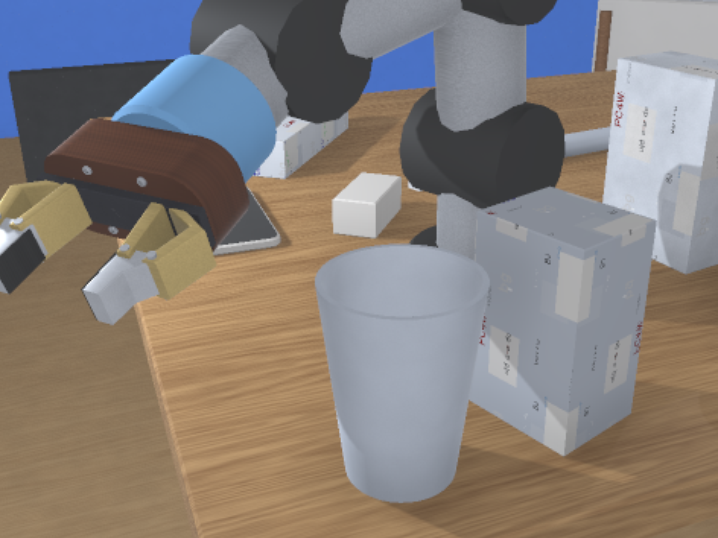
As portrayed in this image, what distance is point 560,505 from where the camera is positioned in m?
0.415

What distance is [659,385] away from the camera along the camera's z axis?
0.510 metres

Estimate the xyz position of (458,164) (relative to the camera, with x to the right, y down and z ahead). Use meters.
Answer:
(0.066, -0.069, 0.556)

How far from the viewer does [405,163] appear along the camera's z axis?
1.949ft

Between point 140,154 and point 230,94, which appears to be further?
point 230,94

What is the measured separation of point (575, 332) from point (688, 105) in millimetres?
279

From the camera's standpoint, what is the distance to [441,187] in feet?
1.910

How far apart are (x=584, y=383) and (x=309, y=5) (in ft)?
0.846

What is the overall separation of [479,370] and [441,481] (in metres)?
0.082

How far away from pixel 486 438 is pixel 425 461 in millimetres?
69

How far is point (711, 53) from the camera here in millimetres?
1793

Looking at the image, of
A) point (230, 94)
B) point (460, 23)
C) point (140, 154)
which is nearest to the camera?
point (140, 154)

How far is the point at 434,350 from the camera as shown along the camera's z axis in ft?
1.223

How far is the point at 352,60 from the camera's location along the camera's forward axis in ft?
1.675

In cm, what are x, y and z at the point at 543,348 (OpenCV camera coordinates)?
(9.6, 4.1, 43.7)

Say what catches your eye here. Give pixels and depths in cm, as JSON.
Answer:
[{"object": "cup", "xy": [402, 362], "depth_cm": 37.4}, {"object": "box", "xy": [560, 313], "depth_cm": 42.1}]

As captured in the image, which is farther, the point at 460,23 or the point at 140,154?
the point at 460,23

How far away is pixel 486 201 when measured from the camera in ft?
1.827
